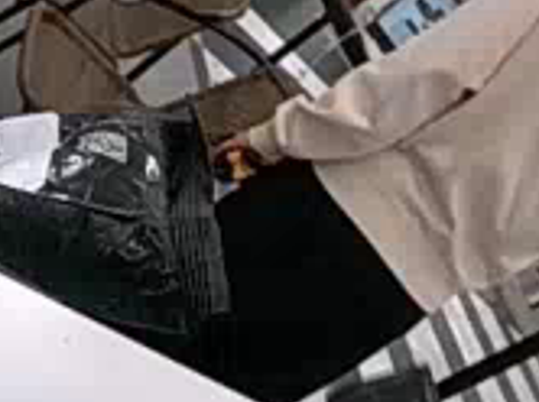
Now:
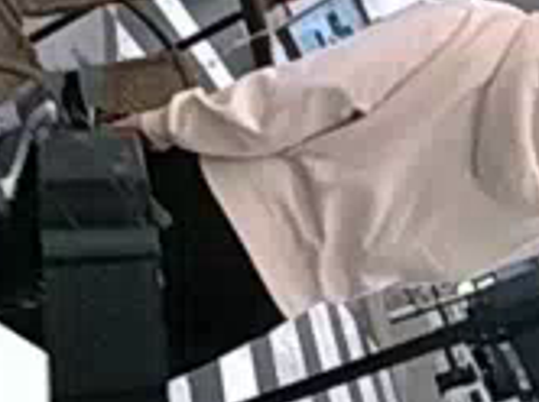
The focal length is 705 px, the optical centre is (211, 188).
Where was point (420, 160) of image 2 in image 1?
out of view
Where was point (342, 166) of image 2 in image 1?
[461, 149]
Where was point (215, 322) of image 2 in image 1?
[354, 326]
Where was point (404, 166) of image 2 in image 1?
[527, 138]
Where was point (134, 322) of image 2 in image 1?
moved
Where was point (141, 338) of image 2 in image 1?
moved
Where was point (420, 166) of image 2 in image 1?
out of view
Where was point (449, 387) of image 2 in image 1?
out of view
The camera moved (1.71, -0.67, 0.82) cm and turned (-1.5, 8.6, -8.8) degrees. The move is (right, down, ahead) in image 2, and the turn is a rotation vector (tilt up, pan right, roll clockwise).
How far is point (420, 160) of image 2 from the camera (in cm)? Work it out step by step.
Same point in image 1: out of view, so can't triangulate
Depth by eye ≈ 100.5 cm
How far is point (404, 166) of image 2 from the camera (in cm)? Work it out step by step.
Same point in image 1: (527, 138)
Lens distortion: small
Corrected for the turn = (527, 138) rotated by (1.5, -8.6, 8.8) degrees = (413, 161)
Disparity in x = 413 - 404 = 9 px, too small to triangulate
Depth by eye ≈ 101.3 cm
